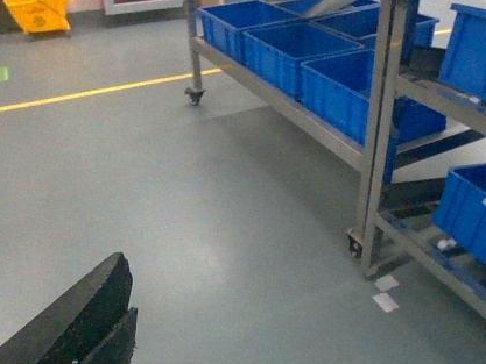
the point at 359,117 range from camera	4.5 ft
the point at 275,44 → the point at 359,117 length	2.6 ft
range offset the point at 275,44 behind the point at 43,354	6.4 ft
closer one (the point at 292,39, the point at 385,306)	the point at 385,306
